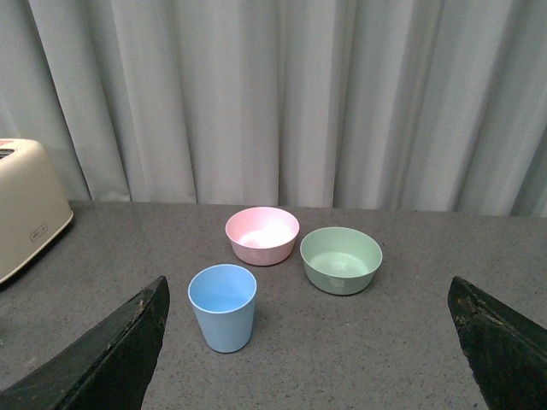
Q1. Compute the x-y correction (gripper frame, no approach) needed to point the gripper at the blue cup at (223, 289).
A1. 7.2 cm to the left; 23.2 cm down

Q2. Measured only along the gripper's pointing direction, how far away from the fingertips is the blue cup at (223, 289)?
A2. 24.3 cm

